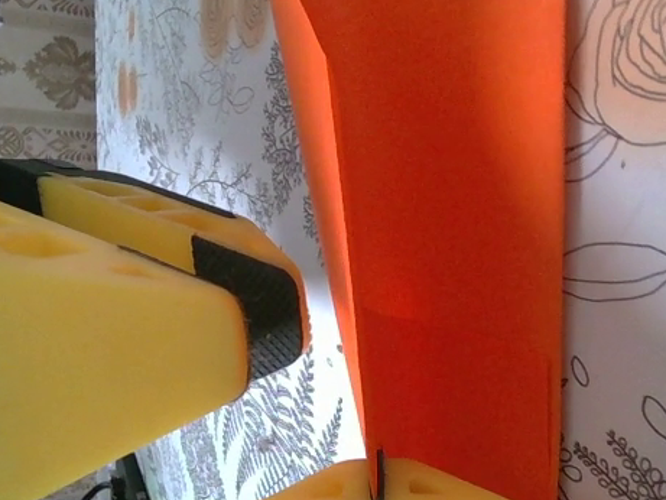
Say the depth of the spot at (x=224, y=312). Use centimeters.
7.7 cm from the camera.
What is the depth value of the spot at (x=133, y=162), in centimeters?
About 38.5 cm from the camera.
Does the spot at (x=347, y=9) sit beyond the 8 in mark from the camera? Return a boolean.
False
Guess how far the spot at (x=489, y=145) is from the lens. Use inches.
3.5 in, roughly.
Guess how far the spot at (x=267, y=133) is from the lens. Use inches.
Maybe 7.1 in.
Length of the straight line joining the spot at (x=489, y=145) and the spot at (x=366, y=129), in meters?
Estimated: 0.027 m.
